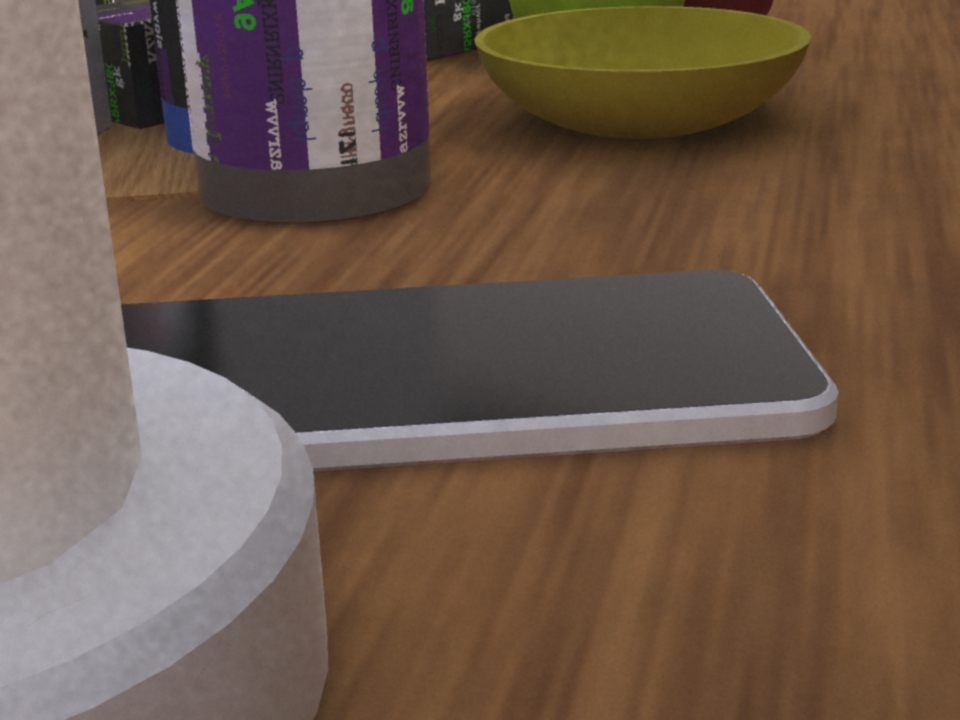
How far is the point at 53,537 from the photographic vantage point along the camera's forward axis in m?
0.171

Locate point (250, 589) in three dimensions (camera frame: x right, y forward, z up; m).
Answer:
(-0.027, 0.170, -0.027)

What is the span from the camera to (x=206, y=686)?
16.4 cm

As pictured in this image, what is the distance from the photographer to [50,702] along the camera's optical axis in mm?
150

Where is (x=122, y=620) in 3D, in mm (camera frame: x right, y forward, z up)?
(-40, 159, -29)

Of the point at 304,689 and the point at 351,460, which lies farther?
the point at 351,460

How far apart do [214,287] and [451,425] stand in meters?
0.115

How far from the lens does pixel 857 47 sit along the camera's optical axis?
1.960 feet

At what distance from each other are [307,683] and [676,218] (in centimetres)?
23.6

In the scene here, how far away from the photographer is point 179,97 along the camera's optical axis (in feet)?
1.512

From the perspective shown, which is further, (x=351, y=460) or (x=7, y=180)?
(x=351, y=460)

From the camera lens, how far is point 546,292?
1.061 ft

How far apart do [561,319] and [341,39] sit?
0.118m

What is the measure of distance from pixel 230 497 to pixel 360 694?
1.50 inches

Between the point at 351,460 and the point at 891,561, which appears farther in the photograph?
the point at 351,460

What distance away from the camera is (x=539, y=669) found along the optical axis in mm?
207

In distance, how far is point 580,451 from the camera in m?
0.267
